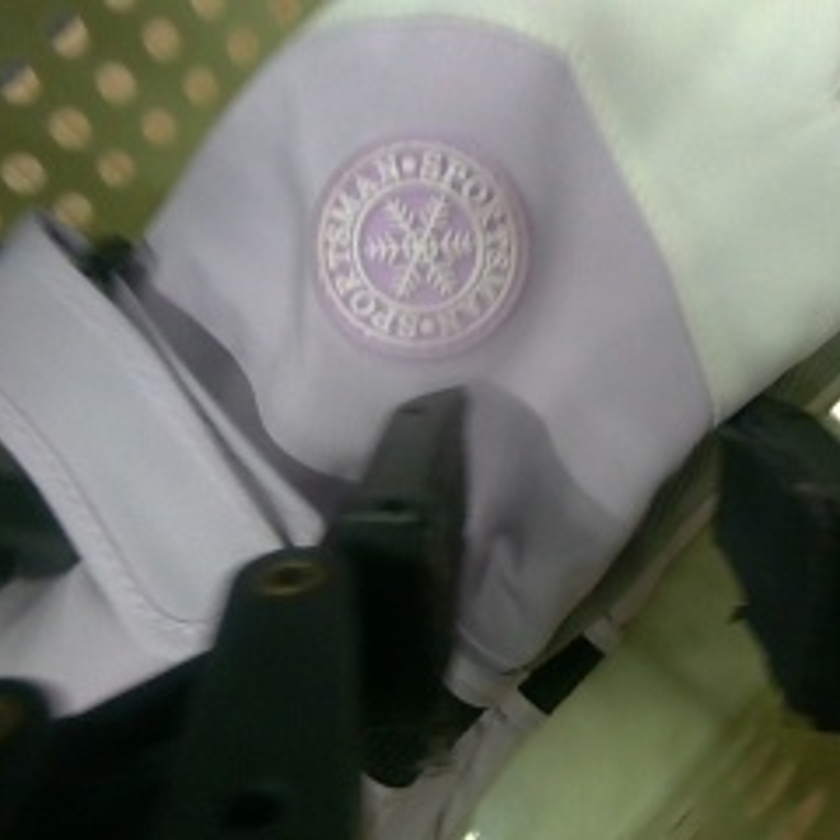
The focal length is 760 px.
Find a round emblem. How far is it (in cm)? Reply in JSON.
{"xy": [421, 253], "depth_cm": 9.7}
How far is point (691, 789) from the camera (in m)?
0.144
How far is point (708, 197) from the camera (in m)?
0.108
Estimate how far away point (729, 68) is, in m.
0.109
